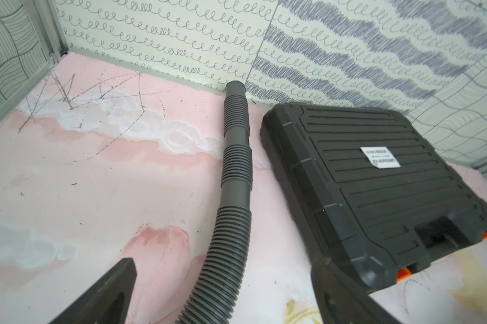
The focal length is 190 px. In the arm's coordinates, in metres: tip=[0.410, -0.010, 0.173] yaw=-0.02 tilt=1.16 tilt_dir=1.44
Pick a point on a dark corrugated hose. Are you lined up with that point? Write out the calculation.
Dark corrugated hose: at (204, 316)
Where the gripper would land if lowered straight down: (191, 295)
Offset right in the image ≈ 0.013 m
Offset up in the image ≈ -0.016 m
Image right, in the arm's axes = (cos(yaw), sin(yaw)) = (cos(-0.02), sin(-0.02)) = (1.000, -0.020)
Image up, in the arm's axes = (-sin(yaw), cos(yaw)) = (0.020, 1.000)
Move = offset right · image right + offset up · image up = 0.013 · (1.000, -0.020) + (-0.016) · (0.020, 1.000) = (0.013, -0.016) m
Target = tip + move = (0.410, -0.010) + (0.013, -0.016) = (0.423, -0.026) m
Length of the move = √(0.013² + (-0.016)²) = 0.021 m
Lined up (within 0.02 m)? 0.021 ≥ 0.02, so no
